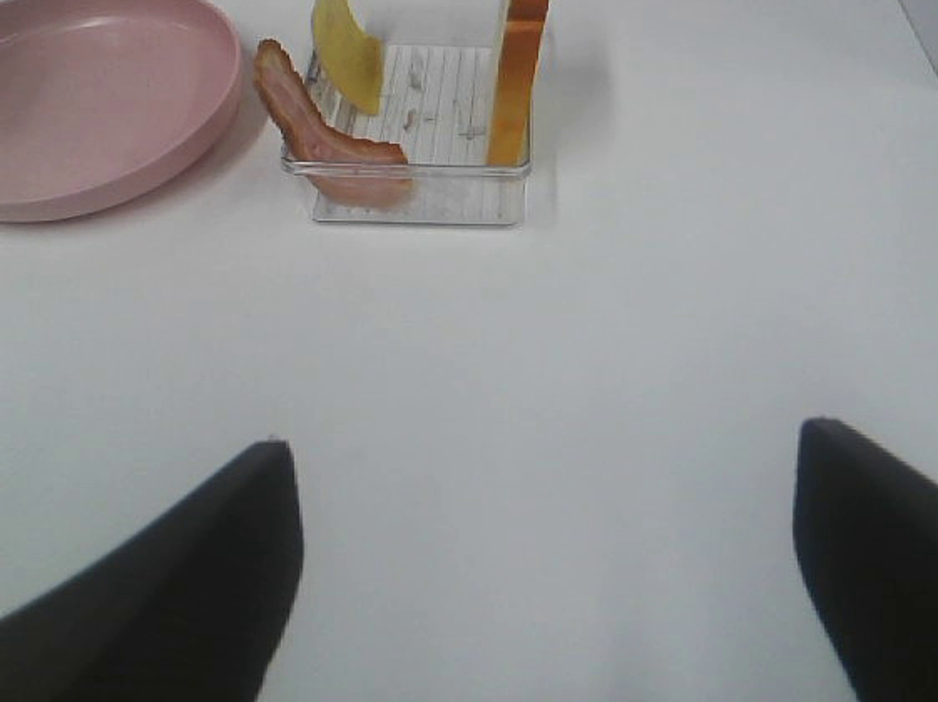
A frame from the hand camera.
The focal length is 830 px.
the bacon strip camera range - 17.7 inches
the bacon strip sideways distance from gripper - 4.5 inches to the left
